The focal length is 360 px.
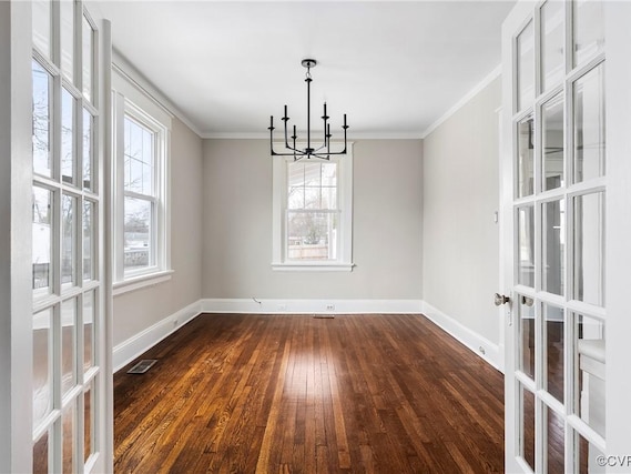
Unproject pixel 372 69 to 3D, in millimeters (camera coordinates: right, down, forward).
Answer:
(490, -1458, 3109)

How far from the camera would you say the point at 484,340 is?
11.1 feet

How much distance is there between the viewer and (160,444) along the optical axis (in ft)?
6.28

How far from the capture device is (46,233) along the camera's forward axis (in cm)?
102

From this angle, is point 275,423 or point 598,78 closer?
point 598,78

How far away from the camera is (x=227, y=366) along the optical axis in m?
3.08

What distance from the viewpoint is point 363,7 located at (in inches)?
88.8

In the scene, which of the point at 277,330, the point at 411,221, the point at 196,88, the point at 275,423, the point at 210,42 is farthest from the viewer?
the point at 411,221

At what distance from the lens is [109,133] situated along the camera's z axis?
1.45 m

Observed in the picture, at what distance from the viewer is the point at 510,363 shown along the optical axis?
58.3 inches

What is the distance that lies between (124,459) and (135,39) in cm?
275

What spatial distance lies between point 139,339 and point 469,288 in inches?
130

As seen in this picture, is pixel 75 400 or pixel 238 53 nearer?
pixel 75 400

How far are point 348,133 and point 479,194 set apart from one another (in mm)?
2264

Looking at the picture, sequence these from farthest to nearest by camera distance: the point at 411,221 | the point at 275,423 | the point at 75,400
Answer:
the point at 411,221 > the point at 275,423 > the point at 75,400

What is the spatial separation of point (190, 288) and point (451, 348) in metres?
3.27

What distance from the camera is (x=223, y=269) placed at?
5176mm

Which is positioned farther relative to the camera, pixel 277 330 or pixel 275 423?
pixel 277 330

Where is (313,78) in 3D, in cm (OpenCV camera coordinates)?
(-2, -146, 327)

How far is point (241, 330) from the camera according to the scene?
4265 millimetres

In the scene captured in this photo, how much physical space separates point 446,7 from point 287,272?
3.74 metres

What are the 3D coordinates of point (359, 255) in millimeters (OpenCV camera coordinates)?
(644, 276, 5209)

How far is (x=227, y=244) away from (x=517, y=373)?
433 centimetres
